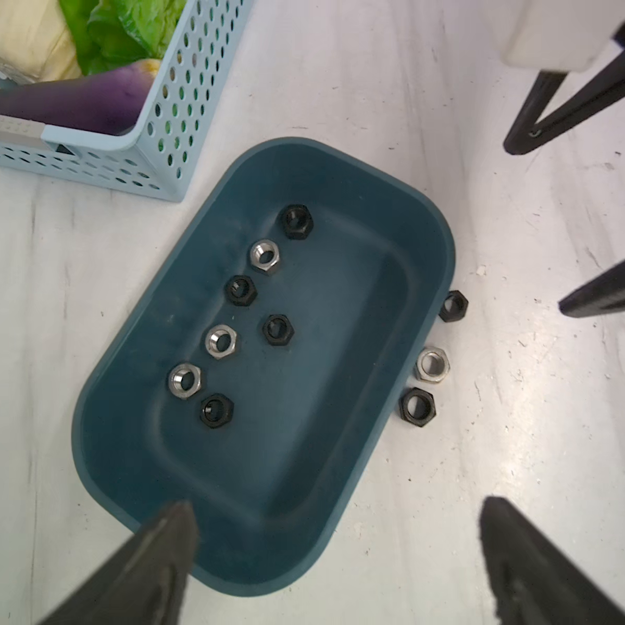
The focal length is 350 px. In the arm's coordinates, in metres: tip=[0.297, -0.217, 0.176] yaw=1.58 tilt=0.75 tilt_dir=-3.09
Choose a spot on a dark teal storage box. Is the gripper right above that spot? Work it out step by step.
Dark teal storage box: pixel (297, 464)
Going straight down, the gripper lands at: (329, 454)
Error right in the picture ~ -0.022 m
Error up in the picture ~ -0.006 m
Picture right, in the arm's axes = (cos(yaw), sin(yaw)) = (cos(1.58), sin(1.58)) = (-0.009, 1.000)
Picture up, in the arm's axes = (-sin(yaw), cos(yaw)) = (-1.000, -0.009)
Move = error right * picture right + error up * picture up = -0.022 * (-0.009, 1.000) + (-0.006) * (-1.000, -0.009) = (0.006, -0.022) m
New position = tip + move = (0.297, -0.217) + (0.006, -0.022) = (0.303, -0.239) m
Length of the move = sqrt(0.006**2 + (-0.022)**2) = 0.023 m
Lined up (within 0.02 m)? 0.023 >= 0.02, so no
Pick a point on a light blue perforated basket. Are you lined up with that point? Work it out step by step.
Light blue perforated basket: pixel (26, 139)
Going straight down, the gripper lands at: (329, 454)
Error right in the picture ~ -0.195 m
Error up in the picture ~ 0.188 m
Picture right, in the arm's axes = (cos(yaw), sin(yaw)) = (cos(1.58), sin(1.58)) = (-0.009, 1.000)
Picture up, in the arm's axes = (-sin(yaw), cos(yaw)) = (-1.000, -0.009)
Move = error right * picture right + error up * picture up = -0.195 * (-0.009, 1.000) + 0.188 * (-1.000, -0.009) = (-0.186, -0.197) m
New position = tip + move = (0.297, -0.217) + (-0.186, -0.197) = (0.111, -0.414) m
Length of the move = sqrt((-0.186)**2 + (-0.197)**2) = 0.271 m
Lined up (within 0.02 m)? 0.271 >= 0.02, so no
